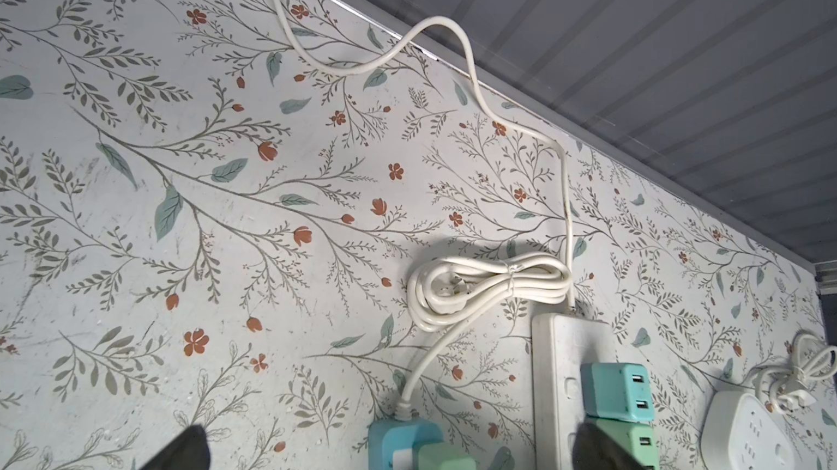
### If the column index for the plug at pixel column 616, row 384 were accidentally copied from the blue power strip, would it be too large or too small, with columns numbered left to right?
too small

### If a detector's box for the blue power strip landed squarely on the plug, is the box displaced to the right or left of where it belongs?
right

